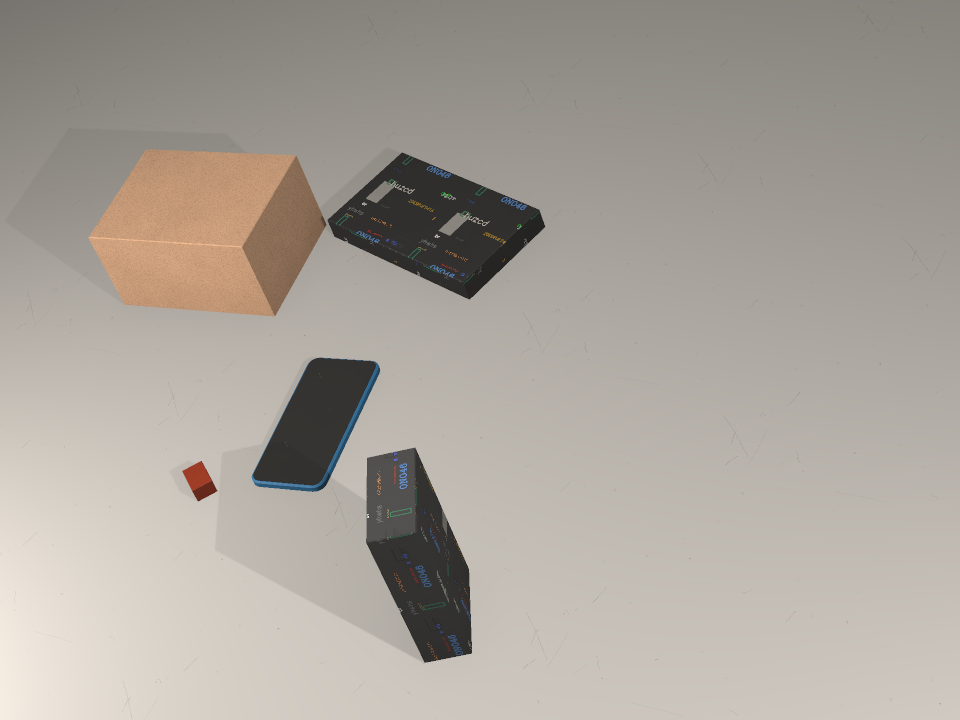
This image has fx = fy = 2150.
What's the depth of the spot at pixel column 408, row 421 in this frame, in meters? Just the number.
1.95

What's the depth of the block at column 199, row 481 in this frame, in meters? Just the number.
1.94

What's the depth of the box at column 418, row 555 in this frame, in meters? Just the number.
1.65

